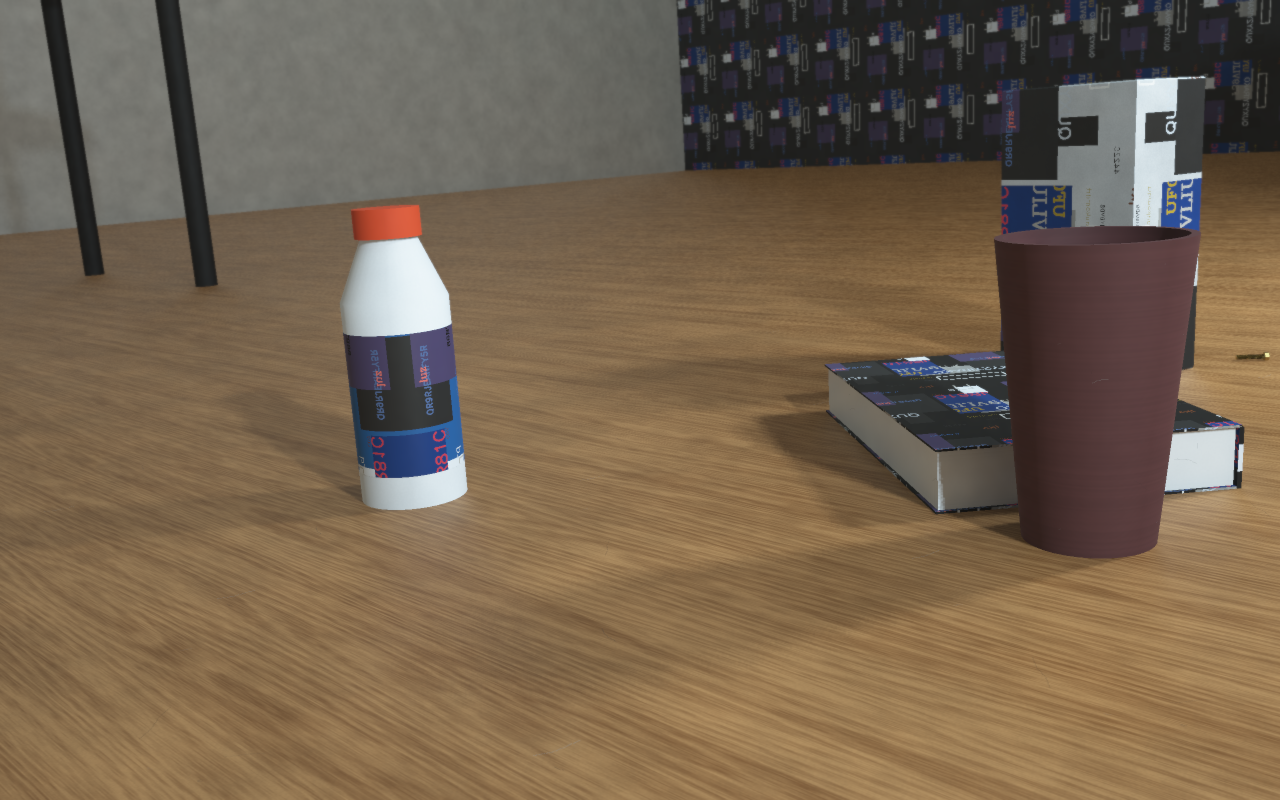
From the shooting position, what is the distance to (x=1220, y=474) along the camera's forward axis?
0.493 meters

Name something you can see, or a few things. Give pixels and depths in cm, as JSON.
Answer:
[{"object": "cup", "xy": [1094, 379], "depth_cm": 40.7}]

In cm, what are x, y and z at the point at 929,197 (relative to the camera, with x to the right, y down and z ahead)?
(58.8, -41.1, 241.6)

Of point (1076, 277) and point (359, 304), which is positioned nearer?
point (1076, 277)

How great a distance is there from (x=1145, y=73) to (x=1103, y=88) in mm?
3400

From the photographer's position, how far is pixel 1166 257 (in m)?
0.395

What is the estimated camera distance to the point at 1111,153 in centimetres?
67.4

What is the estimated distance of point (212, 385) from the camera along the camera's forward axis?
86.2 centimetres

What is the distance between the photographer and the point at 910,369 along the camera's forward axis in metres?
0.635

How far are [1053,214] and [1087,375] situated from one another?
337 millimetres

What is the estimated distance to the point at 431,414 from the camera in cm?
53.1

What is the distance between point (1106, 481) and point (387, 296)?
30.0 centimetres

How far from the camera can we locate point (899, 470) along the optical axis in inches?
21.15

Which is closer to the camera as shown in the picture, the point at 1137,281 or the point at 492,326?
the point at 1137,281

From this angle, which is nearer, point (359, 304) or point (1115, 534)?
point (1115, 534)

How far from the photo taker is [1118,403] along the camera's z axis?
1.339 feet

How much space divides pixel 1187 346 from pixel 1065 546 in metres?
0.345

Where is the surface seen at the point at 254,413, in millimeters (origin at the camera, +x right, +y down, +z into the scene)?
(-246, 9, 758)
